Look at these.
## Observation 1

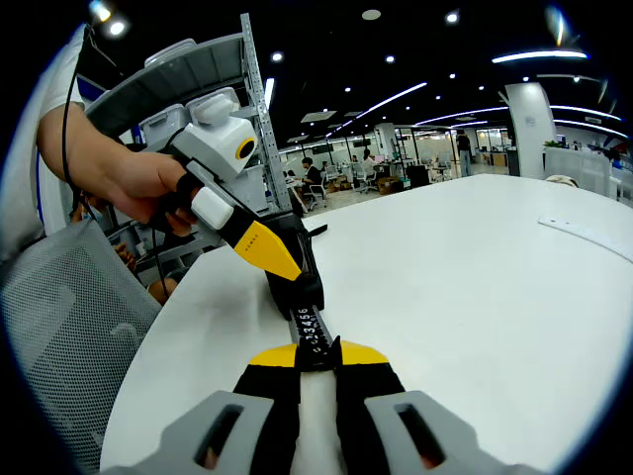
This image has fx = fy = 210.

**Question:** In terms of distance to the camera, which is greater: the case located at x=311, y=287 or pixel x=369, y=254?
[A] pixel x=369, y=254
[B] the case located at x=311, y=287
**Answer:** A

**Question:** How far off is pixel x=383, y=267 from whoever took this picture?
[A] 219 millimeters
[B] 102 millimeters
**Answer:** A

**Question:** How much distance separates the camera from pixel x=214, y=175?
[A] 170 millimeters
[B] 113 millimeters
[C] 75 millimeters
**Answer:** A

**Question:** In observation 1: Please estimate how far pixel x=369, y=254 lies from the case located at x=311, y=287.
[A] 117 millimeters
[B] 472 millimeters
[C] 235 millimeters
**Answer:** A

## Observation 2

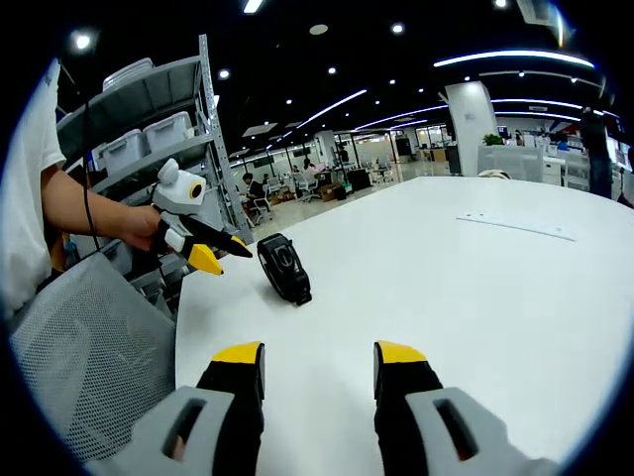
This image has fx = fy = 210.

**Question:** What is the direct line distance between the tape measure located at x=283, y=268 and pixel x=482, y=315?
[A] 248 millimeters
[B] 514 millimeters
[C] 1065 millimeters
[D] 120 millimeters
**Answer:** A

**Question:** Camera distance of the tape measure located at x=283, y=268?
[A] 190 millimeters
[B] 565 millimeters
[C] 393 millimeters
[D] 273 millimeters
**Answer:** D

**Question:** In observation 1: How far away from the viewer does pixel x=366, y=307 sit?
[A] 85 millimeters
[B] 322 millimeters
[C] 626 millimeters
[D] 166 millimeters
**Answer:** D

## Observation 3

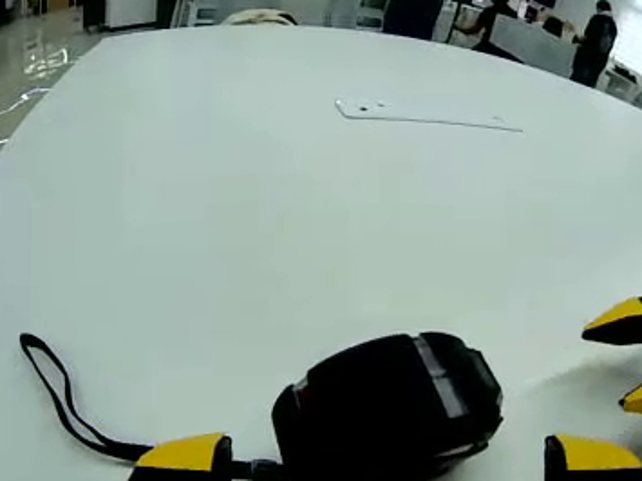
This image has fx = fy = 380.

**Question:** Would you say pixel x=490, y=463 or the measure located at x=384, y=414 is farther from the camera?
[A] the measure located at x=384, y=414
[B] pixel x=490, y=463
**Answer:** B

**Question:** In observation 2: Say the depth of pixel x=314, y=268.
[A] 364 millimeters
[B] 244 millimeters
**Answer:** A

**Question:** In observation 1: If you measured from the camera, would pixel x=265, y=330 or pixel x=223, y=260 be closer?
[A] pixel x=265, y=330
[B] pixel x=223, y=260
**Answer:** A

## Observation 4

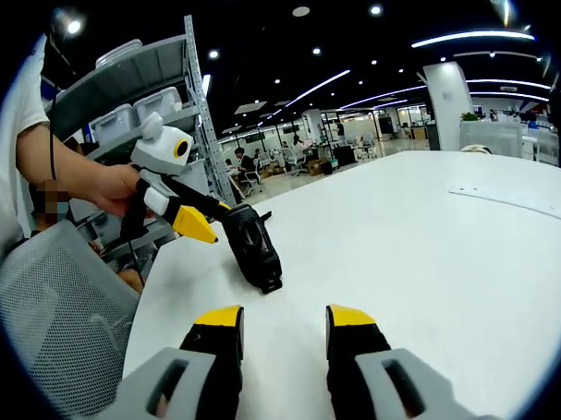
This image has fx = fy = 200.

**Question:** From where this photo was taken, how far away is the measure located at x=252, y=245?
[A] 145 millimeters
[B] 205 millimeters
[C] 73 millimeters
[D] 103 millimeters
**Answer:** B

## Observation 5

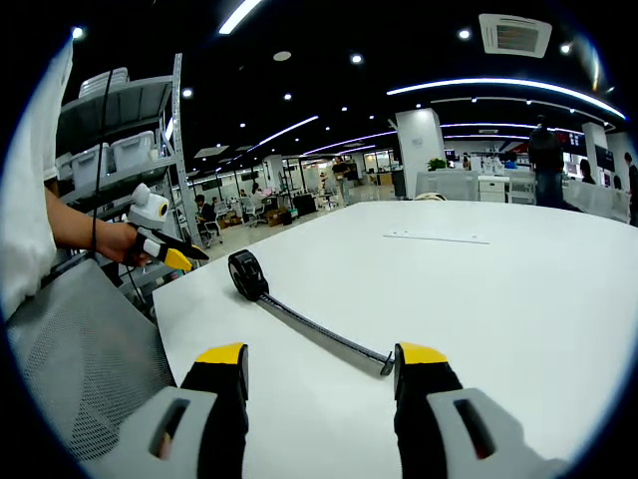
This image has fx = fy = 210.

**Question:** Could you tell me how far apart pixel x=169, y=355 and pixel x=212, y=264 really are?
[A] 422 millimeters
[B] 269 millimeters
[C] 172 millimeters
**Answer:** A

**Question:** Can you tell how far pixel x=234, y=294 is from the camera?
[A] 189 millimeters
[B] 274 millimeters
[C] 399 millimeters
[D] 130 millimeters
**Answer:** C

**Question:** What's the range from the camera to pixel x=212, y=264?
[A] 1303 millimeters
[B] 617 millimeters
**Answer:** B

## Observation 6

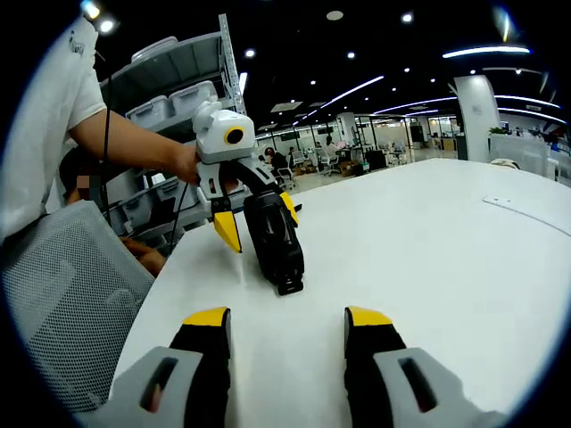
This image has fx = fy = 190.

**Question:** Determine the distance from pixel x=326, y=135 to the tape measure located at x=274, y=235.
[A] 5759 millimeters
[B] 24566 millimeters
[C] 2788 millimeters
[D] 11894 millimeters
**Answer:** A

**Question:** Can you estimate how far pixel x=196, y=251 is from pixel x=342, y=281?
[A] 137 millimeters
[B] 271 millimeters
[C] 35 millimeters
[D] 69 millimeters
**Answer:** B

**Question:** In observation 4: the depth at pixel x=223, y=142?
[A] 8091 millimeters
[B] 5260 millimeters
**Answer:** B

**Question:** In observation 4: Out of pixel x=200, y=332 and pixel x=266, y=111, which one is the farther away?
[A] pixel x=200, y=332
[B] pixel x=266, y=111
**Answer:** B

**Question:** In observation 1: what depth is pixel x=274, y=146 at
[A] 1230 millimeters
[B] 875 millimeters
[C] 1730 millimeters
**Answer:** B

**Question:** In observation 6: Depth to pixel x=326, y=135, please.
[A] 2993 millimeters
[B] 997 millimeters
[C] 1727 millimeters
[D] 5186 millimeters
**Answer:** D

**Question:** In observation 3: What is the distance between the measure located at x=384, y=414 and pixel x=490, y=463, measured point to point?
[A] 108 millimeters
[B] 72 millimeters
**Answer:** A

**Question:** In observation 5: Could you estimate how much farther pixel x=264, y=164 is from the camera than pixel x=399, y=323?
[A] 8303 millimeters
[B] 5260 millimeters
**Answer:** B

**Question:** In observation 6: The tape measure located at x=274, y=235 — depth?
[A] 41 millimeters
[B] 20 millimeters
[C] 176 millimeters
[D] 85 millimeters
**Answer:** C

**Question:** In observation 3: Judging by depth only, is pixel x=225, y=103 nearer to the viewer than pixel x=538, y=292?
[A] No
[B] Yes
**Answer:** A

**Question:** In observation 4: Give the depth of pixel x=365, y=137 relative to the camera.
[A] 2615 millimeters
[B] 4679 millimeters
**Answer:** B

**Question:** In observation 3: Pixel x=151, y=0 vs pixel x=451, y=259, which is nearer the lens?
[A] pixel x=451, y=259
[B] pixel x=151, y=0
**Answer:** A

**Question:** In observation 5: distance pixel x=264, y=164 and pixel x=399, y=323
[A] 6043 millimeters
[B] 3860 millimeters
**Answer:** A

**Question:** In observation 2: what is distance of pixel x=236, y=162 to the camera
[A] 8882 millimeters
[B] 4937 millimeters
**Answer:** B

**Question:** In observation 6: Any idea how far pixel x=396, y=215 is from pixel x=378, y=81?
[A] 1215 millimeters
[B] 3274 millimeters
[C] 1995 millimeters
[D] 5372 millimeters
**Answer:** D

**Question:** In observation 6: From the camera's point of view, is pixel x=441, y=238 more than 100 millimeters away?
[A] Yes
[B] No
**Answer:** A

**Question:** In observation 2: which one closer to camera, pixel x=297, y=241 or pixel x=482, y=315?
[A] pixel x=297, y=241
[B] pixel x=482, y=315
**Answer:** B

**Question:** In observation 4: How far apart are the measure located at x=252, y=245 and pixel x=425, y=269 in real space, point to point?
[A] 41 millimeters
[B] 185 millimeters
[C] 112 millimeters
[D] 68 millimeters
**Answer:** B

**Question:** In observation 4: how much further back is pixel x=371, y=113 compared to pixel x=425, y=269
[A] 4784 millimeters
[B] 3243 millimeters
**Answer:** A

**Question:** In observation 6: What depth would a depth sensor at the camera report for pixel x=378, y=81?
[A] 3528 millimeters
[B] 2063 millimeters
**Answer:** A

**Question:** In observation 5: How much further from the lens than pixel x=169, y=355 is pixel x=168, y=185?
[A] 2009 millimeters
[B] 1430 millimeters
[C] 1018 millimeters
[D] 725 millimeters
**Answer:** C

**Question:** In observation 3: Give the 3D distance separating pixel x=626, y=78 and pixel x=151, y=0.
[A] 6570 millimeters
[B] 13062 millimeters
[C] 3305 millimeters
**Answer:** A

